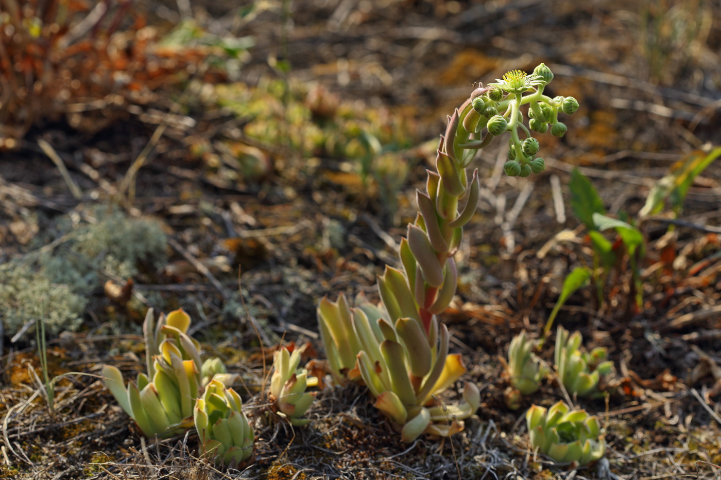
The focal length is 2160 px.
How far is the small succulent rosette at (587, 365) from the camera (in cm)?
94.3
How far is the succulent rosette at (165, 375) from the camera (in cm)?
88.4
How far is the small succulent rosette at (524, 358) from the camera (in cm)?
93.5
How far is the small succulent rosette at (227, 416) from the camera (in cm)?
86.9
